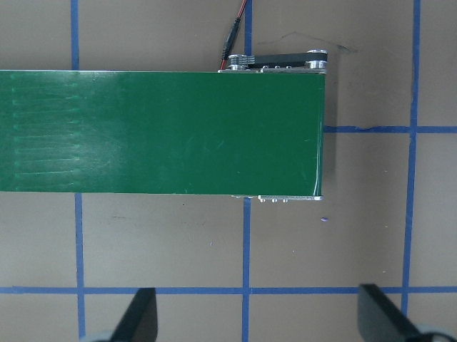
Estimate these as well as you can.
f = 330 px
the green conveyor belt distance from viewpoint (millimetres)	403
